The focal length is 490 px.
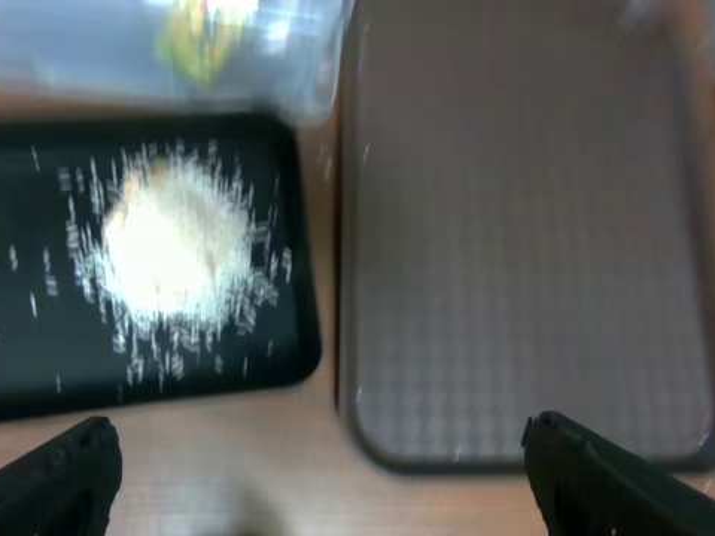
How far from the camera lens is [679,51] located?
0.444 m

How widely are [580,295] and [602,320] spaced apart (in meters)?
0.025

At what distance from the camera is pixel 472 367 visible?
34.8 cm

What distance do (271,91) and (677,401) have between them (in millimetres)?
379

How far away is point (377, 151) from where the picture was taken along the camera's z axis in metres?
0.367

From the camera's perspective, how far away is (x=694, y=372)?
1.259 ft

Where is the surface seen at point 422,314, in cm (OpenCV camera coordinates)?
(4.5, 3.3, 34.8)

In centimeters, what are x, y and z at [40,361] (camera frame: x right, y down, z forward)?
(-20.0, 5.9, 28.8)

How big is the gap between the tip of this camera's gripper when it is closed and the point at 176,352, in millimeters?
240

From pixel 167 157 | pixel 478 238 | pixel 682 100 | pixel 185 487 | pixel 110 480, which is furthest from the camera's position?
pixel 682 100

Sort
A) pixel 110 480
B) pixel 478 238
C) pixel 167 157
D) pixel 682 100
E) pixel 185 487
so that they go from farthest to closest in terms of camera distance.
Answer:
1. pixel 682 100
2. pixel 478 238
3. pixel 167 157
4. pixel 185 487
5. pixel 110 480

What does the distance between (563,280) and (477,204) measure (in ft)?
0.284

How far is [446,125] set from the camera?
38.4cm

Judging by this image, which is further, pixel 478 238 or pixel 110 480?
pixel 478 238

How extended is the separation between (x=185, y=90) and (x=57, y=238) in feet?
0.456

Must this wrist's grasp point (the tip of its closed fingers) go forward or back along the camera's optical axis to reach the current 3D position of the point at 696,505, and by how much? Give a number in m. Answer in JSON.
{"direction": "back", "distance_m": 0.032}

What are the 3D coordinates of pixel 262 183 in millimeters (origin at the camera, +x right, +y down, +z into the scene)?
(-68, -60, 343)

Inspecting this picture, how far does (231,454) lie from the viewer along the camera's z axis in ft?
0.999

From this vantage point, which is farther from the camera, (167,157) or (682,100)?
(682,100)

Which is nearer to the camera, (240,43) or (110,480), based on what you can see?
(110,480)

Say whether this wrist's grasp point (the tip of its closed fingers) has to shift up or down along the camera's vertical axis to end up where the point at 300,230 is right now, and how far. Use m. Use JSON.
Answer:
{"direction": "up", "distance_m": 0.060}

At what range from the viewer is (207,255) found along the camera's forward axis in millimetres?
317

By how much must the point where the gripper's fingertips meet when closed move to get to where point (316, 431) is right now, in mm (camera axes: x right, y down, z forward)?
(-19, 74, 224)

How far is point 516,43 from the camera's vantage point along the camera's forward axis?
415 mm

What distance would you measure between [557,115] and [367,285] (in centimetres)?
21.8

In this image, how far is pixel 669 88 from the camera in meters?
0.436

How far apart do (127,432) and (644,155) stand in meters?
0.447
